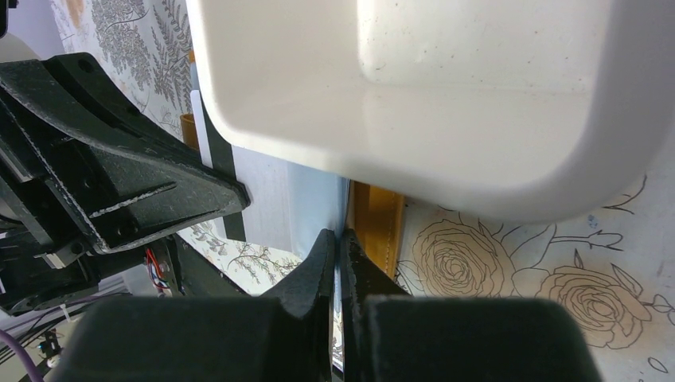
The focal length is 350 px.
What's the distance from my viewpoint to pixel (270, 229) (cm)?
17.4 cm.
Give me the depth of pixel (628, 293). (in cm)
9.3 cm.
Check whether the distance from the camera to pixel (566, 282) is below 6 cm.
No.
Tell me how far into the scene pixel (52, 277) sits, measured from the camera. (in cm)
35.1 cm.
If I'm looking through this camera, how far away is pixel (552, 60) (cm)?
8.6 cm.
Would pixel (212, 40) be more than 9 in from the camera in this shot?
No.
